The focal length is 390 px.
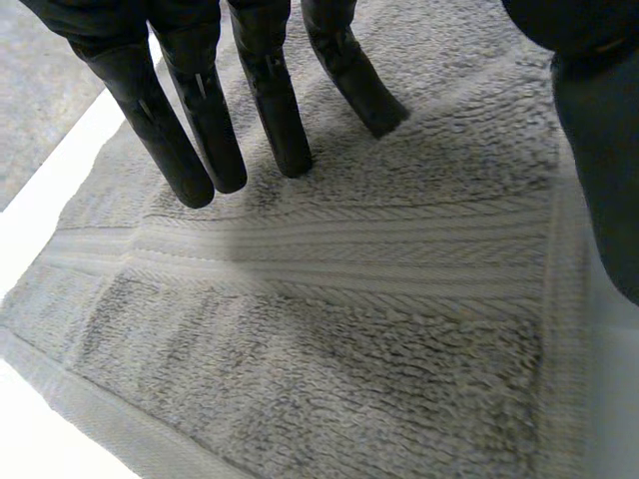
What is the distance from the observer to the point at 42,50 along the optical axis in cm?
60.3

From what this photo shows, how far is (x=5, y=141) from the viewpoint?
0.600 metres

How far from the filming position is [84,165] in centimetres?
52.2

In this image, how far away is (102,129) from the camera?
0.562 meters

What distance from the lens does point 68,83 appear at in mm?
634

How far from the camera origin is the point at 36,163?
63.0cm

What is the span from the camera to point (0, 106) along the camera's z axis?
587 millimetres
